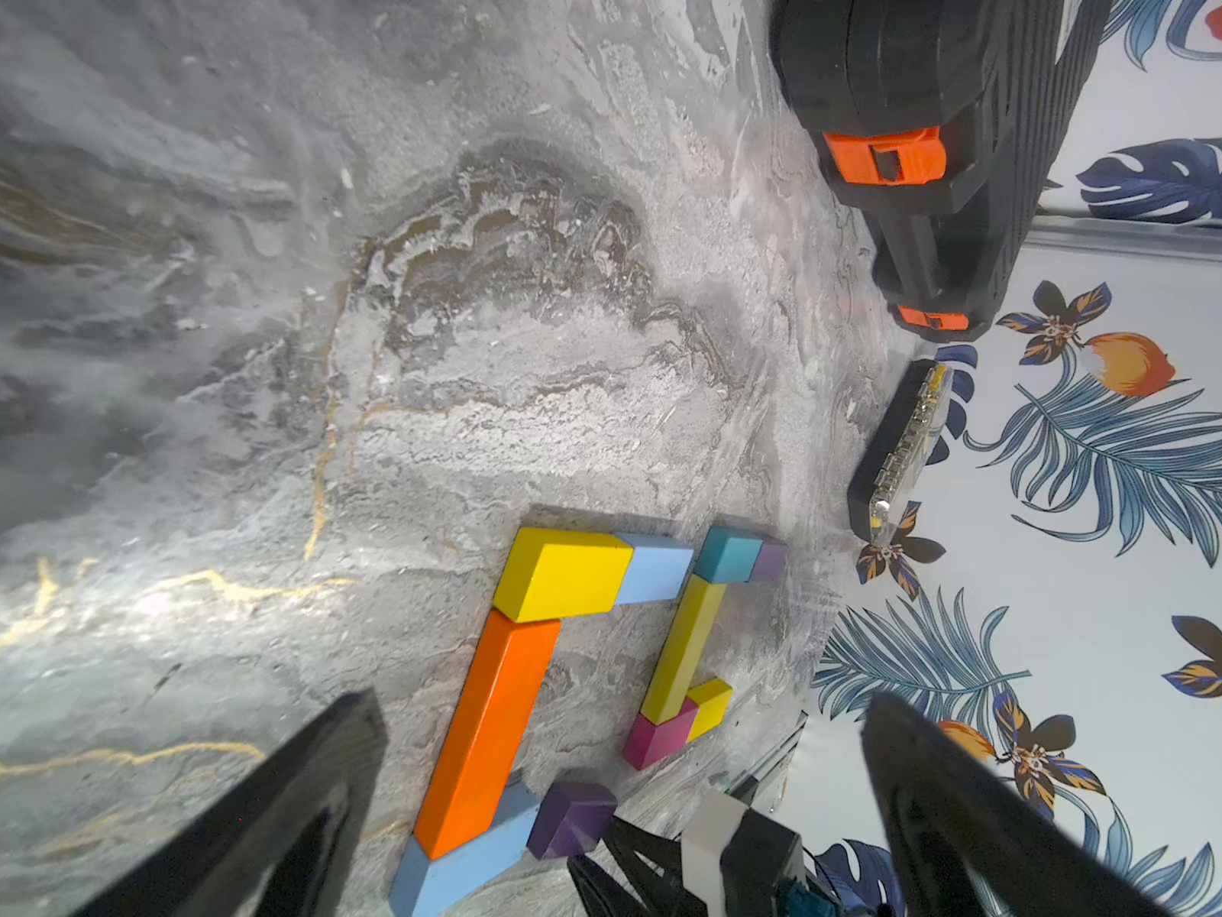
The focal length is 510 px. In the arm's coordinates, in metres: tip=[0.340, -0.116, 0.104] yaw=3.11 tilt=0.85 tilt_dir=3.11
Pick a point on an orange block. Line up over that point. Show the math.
Orange block: at (513, 654)
Where the gripper would land: (383, 519)
Gap right in the picture ≈ 0.029 m
Gap up in the picture ≈ -0.067 m
Picture right, in the arm's axes = (cos(yaw), sin(yaw)) = (cos(3.11), sin(3.11)) = (-1.000, 0.032)
Picture up, in the arm's axes = (-sin(yaw), cos(yaw)) = (-0.032, -1.000)
Move = gap right × picture right + gap up × picture up = 0.029 × (-1.000, 0.032) + (-0.067) × (-0.032, -1.000) = (-0.027, 0.068) m
New position = tip + move = (0.340, -0.116) + (-0.027, 0.068) = (0.313, -0.048) m
Length of the move = √((-0.027)² + 0.068²) = 0.073 m
Already lined up (within 0.02 m)? 0.073 ≥ 0.02, so no
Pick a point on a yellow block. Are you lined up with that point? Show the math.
Yellow block: at (564, 568)
Where the gripper would land: (383, 519)
Gap right in the picture ≈ 0.054 m
Gap up in the picture ≈ -0.043 m
Picture right, in the arm's axes = (cos(yaw), sin(yaw)) = (cos(3.11), sin(3.11)) = (-1.000, 0.032)
Picture up, in the arm's axes = (-sin(yaw), cos(yaw)) = (-0.032, -1.000)
Move = gap right × picture right + gap up × picture up = 0.054 × (-1.000, 0.032) + (-0.043) × (-0.032, -1.000) = (-0.053, 0.045) m
New position = tip + move = (0.340, -0.116) + (-0.053, 0.045) = (0.287, -0.071) m
Length of the move = √((-0.053)² + 0.045²) = 0.070 m
Lined up (within 0.02 m)? 0.070 ≥ 0.02, so no
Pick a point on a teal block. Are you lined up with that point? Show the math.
Teal block: at (732, 549)
Where the gripper would land: (383, 519)
Gap right in the picture ≈ 0.192 m
Gap up in the picture ≈ -0.117 m
Picture right, in the arm's axes = (cos(yaw), sin(yaw)) = (cos(3.11), sin(3.11)) = (-1.000, 0.032)
Picture up, in the arm's axes = (-sin(yaw), cos(yaw)) = (-0.032, -1.000)
Move = gap right × picture right + gap up × picture up = 0.192 × (-1.000, 0.032) + (-0.117) × (-0.032, -1.000) = (-0.188, 0.123) m
New position = tip + move = (0.340, -0.116) + (-0.188, 0.123) = (0.152, 0.007) m
Length of the move = √((-0.188)² + 0.123²) = 0.225 m
Lined up (within 0.02 m)? 0.225 ≥ 0.02, so no
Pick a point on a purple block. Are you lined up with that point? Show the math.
Purple block: at (574, 816)
Where the gripper would land: (383, 519)
Gap right in the picture ≈ 0.052 m
Gap up in the picture ≈ -0.199 m
Picture right, in the arm's axes = (cos(yaw), sin(yaw)) = (cos(3.11), sin(3.11)) = (-1.000, 0.032)
Picture up, in the arm's axes = (-sin(yaw), cos(yaw)) = (-0.032, -1.000)
Move = gap right × picture right + gap up × picture up = 0.052 × (-1.000, 0.032) + (-0.199) × (-0.032, -1.000) = (-0.046, 0.201) m
New position = tip + move = (0.340, -0.116) + (-0.046, 0.201) = (0.294, 0.085) m
Length of the move = √((-0.046)² + 0.201²) = 0.206 m
Lined up (within 0.02 m)? 0.206 ≥ 0.02, so no
